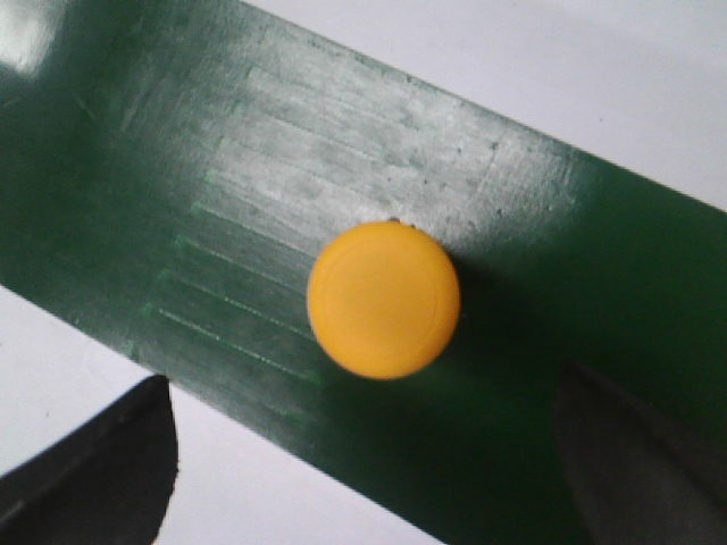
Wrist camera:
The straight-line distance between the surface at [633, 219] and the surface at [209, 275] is 0.159 m.
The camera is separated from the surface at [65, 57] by 0.237 m.
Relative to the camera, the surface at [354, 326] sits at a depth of 0.144 m.
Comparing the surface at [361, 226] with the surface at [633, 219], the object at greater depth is the surface at [633, 219].
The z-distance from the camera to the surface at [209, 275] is 0.224 m.
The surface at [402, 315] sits 0.142 m from the camera.
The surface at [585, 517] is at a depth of 0.104 m.
